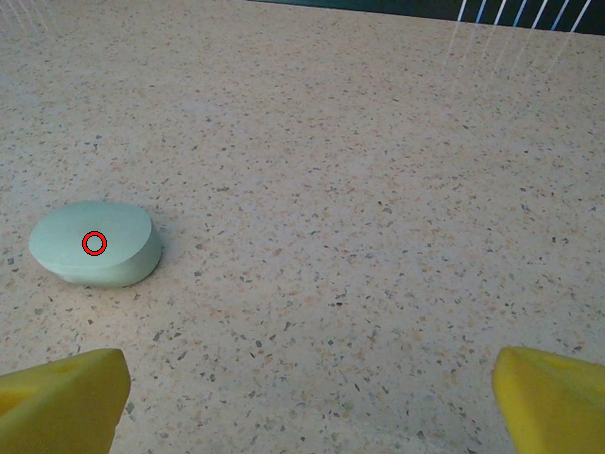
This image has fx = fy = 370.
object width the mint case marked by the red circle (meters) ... 0.04
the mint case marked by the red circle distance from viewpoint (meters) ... 0.17
